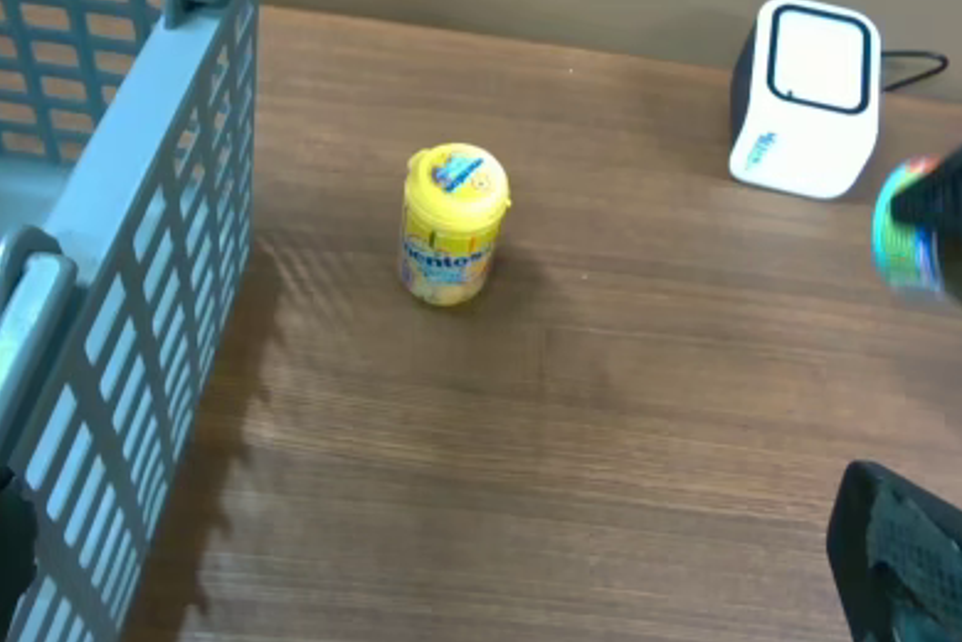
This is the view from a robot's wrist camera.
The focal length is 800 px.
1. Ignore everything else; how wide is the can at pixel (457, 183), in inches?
Approximately 2.1 inches.
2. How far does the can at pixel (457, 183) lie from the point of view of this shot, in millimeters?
About 430 millimeters from the camera.
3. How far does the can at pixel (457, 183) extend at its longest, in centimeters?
Estimated 9.9 centimeters.
